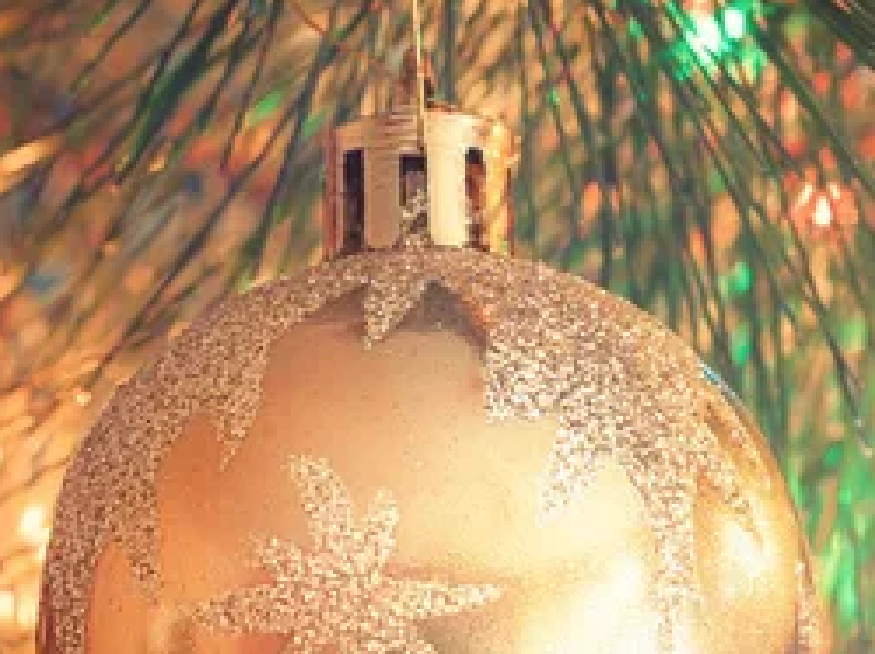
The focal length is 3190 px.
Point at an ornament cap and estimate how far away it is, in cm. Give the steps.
Location: (418, 180)
Edge pixels: (327, 183), (512, 173)
Apparent span = sqrt((512 - 327)^2 + (183 - 173)^2) = 185 px
Real span ≈ 1.5 cm
Distance = focal length * real span / apparent span = 3190 * 1.5 / 185 = 25.9 cm
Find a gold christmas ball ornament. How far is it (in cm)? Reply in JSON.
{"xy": [428, 610], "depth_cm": 23.0}
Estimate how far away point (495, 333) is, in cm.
23.8
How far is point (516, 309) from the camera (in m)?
0.241
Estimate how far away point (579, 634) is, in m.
0.233
